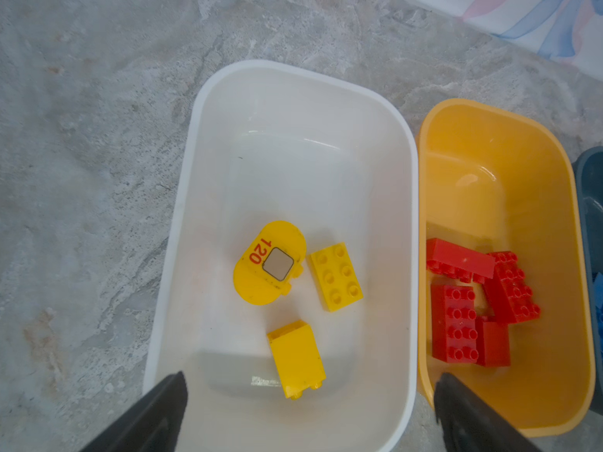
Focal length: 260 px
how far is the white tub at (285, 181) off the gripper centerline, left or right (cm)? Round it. 2 centimeters to the left
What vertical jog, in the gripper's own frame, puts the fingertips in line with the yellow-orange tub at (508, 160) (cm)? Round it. 3 centimeters up
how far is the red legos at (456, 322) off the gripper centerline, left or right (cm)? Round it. 14 centimeters to the right
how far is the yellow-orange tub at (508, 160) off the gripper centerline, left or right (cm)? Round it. 21 centimeters to the right
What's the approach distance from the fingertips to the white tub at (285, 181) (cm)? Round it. 17 centimeters
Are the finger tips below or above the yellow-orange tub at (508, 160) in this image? below
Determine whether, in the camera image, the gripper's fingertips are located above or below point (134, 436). above
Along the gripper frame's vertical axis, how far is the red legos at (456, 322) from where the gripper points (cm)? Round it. 8 centimeters down
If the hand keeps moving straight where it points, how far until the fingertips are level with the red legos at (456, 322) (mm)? 117 millimeters
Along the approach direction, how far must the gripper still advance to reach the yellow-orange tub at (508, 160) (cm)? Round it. 21 centimeters
